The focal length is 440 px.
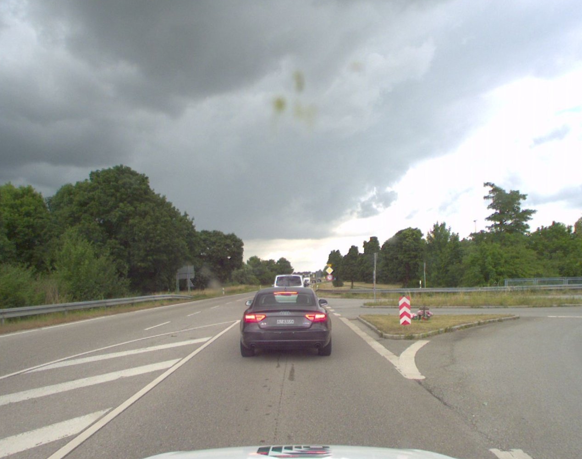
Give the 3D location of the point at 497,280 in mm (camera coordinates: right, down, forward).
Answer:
(16700, 4168, 35928)

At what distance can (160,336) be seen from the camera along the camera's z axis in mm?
12578

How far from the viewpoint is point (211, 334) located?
12.7 metres

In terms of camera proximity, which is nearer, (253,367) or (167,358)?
(253,367)

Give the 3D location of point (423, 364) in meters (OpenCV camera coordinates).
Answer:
(2.35, 2.37, 7.73)

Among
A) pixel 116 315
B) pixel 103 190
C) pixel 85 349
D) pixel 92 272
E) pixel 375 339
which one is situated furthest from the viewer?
pixel 103 190

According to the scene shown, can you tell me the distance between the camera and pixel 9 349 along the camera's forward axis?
10248 millimetres

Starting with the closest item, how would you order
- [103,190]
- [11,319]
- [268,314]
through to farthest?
[268,314] < [11,319] < [103,190]

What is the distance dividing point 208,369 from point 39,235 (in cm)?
3958

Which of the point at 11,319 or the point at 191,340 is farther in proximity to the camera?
the point at 11,319

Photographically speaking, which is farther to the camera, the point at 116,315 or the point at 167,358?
the point at 116,315

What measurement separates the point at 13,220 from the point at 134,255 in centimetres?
1212

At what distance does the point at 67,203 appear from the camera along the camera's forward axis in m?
41.9

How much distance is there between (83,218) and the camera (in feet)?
125

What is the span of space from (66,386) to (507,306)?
22.3 m

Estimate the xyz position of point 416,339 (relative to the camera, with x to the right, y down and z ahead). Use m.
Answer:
(3.08, 2.70, 10.80)

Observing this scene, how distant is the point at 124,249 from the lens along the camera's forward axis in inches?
1441

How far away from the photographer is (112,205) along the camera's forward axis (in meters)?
37.4

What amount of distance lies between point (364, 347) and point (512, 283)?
2961 cm

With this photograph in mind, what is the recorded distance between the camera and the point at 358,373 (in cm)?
703

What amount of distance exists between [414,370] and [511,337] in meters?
5.40

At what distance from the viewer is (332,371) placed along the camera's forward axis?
7.25 metres

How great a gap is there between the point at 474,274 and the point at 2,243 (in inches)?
1419
